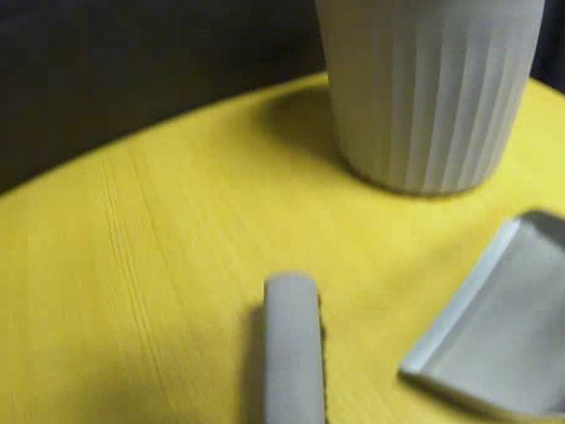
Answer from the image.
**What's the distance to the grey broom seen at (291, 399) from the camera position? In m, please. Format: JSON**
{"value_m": 0.163}

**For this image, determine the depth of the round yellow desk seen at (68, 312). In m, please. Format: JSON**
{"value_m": 0.265}

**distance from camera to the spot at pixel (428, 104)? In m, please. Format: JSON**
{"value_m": 0.252}

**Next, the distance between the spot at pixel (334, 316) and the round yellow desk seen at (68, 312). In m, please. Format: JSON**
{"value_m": 0.197}

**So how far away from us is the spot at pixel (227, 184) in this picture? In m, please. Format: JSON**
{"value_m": 0.354}

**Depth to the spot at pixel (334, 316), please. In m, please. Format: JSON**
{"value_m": 0.249}

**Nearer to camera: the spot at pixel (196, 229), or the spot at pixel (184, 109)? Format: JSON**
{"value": "spot at pixel (196, 229)"}

